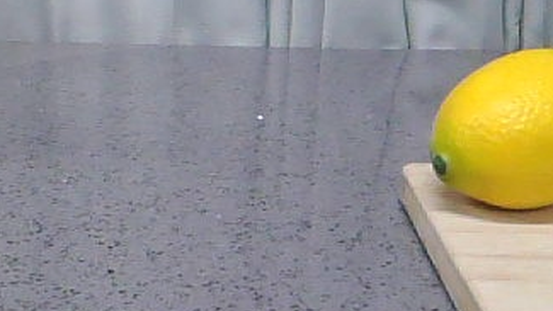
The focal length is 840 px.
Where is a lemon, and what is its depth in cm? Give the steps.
Location: (530, 126)
Edges: (529, 50), (529, 208)
Apparent size = 208 − 50 = 158 px
True size ≈ 6.8 cm
Depth = focal length × true size / apparent size = 840 × 6.8 / 158 = 36.2 cm
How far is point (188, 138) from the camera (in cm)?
50.4
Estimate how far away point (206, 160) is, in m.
0.47
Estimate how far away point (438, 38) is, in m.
0.74
